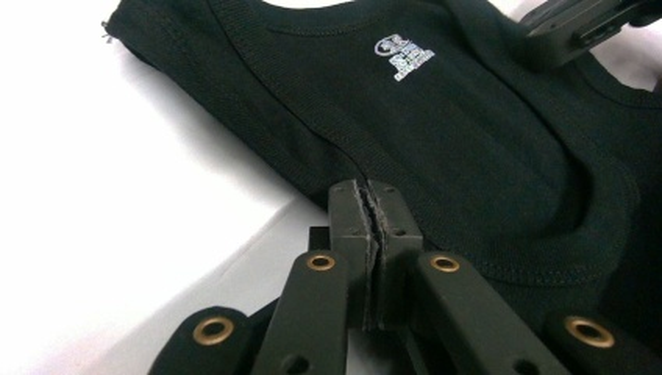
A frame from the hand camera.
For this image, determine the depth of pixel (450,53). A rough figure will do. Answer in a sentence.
The estimated depth of pixel (450,53) from the camera is 17 cm.

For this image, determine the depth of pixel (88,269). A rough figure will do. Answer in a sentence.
The estimated depth of pixel (88,269) from the camera is 9 cm.

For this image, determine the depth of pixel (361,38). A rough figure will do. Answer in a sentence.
The estimated depth of pixel (361,38) from the camera is 16 cm.

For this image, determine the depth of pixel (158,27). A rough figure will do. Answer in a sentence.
The estimated depth of pixel (158,27) from the camera is 12 cm.

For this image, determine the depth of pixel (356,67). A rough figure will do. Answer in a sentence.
The estimated depth of pixel (356,67) from the camera is 15 cm.

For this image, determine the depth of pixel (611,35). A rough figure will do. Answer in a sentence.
The estimated depth of pixel (611,35) from the camera is 16 cm.

